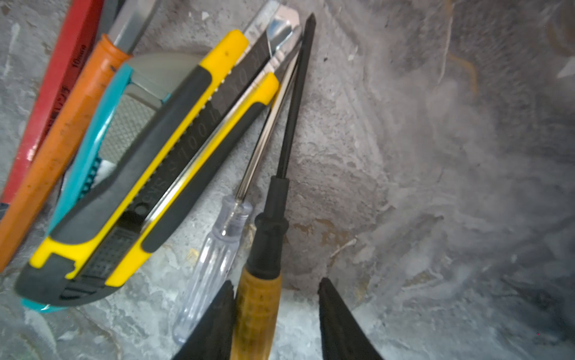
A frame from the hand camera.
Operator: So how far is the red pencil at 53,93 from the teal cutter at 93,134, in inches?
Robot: roughly 2 inches
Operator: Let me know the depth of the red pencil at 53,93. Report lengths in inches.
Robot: roughly 4 inches
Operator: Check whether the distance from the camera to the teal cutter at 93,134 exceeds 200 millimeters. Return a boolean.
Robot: false
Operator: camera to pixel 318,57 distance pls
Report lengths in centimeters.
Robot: roughly 9 centimeters
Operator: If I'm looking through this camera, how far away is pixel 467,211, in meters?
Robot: roughly 0.09 meters
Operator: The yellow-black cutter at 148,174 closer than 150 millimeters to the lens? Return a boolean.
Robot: true
